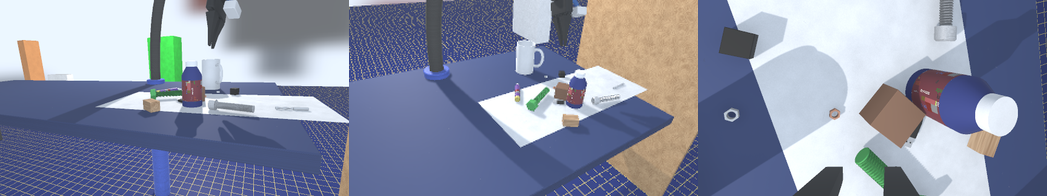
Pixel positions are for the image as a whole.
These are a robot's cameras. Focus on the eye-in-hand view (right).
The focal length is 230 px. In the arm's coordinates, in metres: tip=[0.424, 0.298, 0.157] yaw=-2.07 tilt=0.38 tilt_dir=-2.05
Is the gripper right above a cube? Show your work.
Cube: pixel (892, 114)
Where the gripper would land: (822, 98)
Error right in the picture: about 0.058 m
Error up in the picture: about -0.012 m
Picture right, in the arm's axes = (cos(yaw), sin(yaw)) = (cos(-2.07), sin(-2.07)) = (-0.479, -0.878)
Picture up, in the arm's axes = (-sin(yaw), cos(yaw)) = (0.878, -0.479)
Move = error right * picture right + error up * picture up = 0.058 * (-0.479, -0.878) + (-0.012) * (0.878, -0.479) = (-0.038, -0.045) m
New position = tip + move = (0.424, 0.298) + (-0.038, -0.045) = (0.386, 0.253) m
Distance to move = sqrt((-0.038)^2 + (-0.045)^2) = 0.059 m
Lined up (within 0.02 m)? 0.059 >= 0.02, so no
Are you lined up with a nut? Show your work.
Nut: pixel (834, 117)
Where the gripper would land: (822, 98)
Error right in the picture: about 0.011 m
Error up in the picture: about -0.020 m
Picture right, in the arm's axes = (cos(yaw), sin(yaw)) = (cos(-2.07), sin(-2.07)) = (-0.479, -0.878)
Picture up, in the arm's axes = (-sin(yaw), cos(yaw)) = (0.878, -0.479)
Move = error right * picture right + error up * picture up = 0.011 * (-0.479, -0.878) + (-0.020) * (0.878, -0.479) = (-0.023, 0.000) m
New position = tip + move = (0.424, 0.298) + (-0.023, 0.000) = (0.401, 0.298) m
Distance to move = sqrt((-0.023)^2 + 0.000^2) = 0.023 m
Lined up (within 0.02 m)? 0.023 >= 0.02, so no
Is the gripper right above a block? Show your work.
Block: pixel (738, 43)
Where the gripper would land: (822, 98)
Error right in the picture: about -0.062 m
Error up in the picture: about 0.051 m
Picture right, in the arm's axes = (cos(yaw), sin(yaw)) = (cos(-2.07), sin(-2.07)) = (-0.479, -0.878)
Picture up, in the arm's axes = (-sin(yaw), cos(yaw)) = (0.878, -0.479)
Move = error right * picture right + error up * picture up = -0.062 * (-0.479, -0.878) + 0.051 * (0.878, -0.479) = (0.074, 0.030) m
New position = tip + move = (0.424, 0.298) + (0.074, 0.030) = (0.498, 0.328) m
Distance to move = sqrt(0.074^2 + 0.030^2) = 0.080 m
Lined up (within 0.02 m)? 0.080 >= 0.02, so no
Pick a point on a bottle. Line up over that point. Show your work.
Bottle: pixel (961, 102)
Where the gripper would land: (822, 98)
Error right in the picture: about 0.098 m
Error up in the picture: about 0.007 m
Picture right, in the arm's axes = (cos(yaw), sin(yaw)) = (cos(-2.07), sin(-2.07)) = (-0.479, -0.878)
Picture up, in the arm's axes = (-sin(yaw), cos(yaw)) = (0.878, -0.479)
Move = error right * picture right + error up * picture up = 0.098 * (-0.479, -0.878) + 0.007 * (0.878, -0.479) = (-0.041, -0.089) m
New position = tip + move = (0.424, 0.298) + (-0.041, -0.089) = (0.383, 0.209) m
Distance to move = sqrt((-0.041)^2 + (-0.089)^2) = 0.098 m
Lined up before moving (within 0.02 m)? 0.098 >= 0.02, so no
